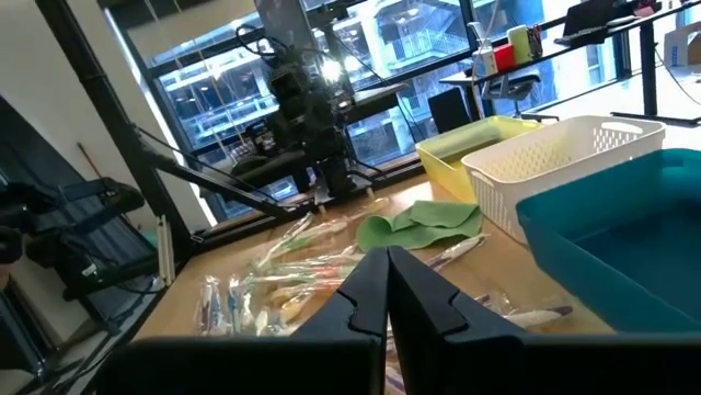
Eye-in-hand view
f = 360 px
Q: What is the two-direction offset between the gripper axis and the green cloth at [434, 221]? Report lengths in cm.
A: right 10.0 cm, down 15.8 cm
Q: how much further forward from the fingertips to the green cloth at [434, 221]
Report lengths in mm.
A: 379 mm
